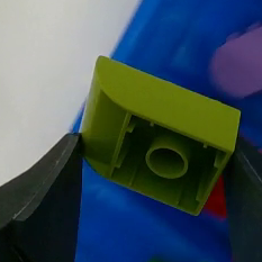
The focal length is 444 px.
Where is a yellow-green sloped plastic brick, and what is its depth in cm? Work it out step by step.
Pixel: (160, 131)
Edge pixels: (86, 110), (225, 166)
Size in the image = √((225 − 86)² + (166 − 110)²) = 150 px
Actual size ≈ 4.6 cm
Depth = focal length × actual size ÷ size in the image = 444 × 4.6 ÷ 150 = 13.6 cm
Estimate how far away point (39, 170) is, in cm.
11.0
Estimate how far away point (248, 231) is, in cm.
10.3
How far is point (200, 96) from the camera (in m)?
0.14
